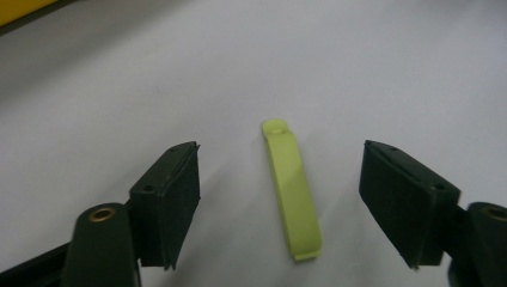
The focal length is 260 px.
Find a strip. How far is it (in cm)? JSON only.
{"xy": [291, 189], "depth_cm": 10.8}
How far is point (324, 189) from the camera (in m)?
0.12
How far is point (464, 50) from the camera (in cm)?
17.2
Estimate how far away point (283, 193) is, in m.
0.11
